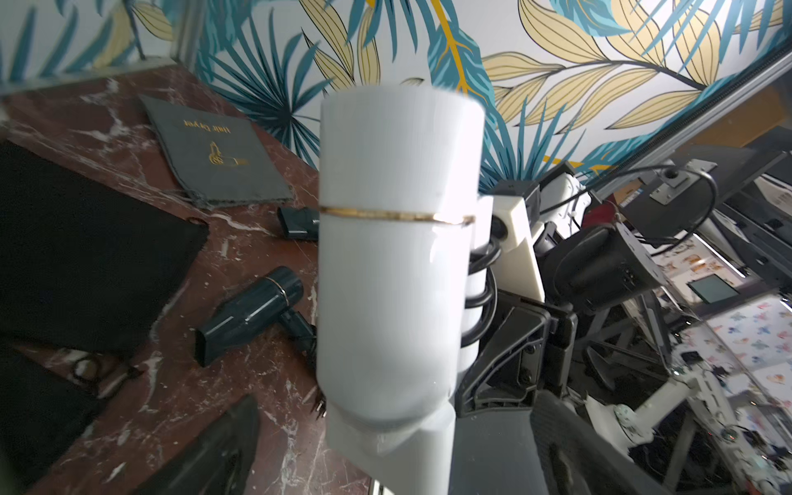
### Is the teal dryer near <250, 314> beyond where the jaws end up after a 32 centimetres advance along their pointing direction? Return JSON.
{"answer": false}

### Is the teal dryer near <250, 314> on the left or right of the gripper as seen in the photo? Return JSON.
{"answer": "left"}

